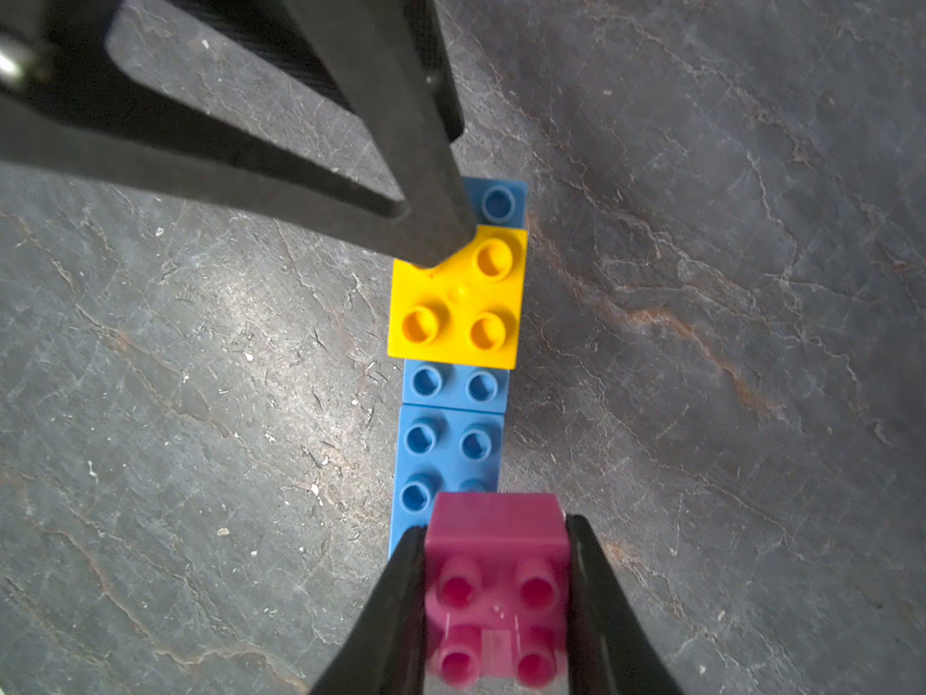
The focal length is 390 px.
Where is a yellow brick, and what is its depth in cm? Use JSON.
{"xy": [455, 302], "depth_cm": 9.6}
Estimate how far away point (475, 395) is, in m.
0.11
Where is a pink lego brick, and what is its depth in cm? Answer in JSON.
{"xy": [497, 539], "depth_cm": 8.7}
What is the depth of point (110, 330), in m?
0.20
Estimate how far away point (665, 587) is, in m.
0.20
